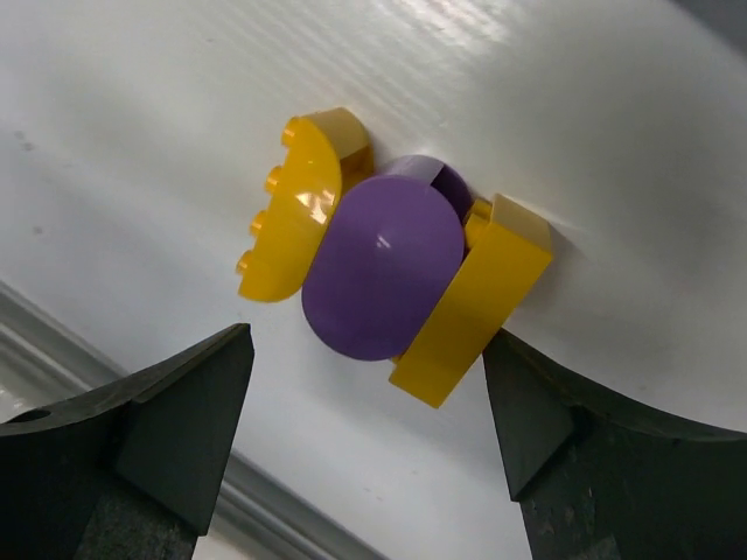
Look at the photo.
Question: To start with the leftmost of the two items in the image, which should the arm pick up, the yellow studded brick at (x=293, y=204) or the yellow end brick at (x=473, y=303)?
a) the yellow end brick
b) the yellow studded brick
Answer: b

Question: Suppose the camera faces due south. Is the yellow studded brick at (x=293, y=204) on the east or west side of the yellow end brick at (x=473, y=303)?
a) west
b) east
Answer: b

Question: Discarding the one that sits lower in the picture, which of the yellow studded brick at (x=293, y=204) or the yellow end brick at (x=473, y=303) is kept?
a) the yellow studded brick
b) the yellow end brick
Answer: a

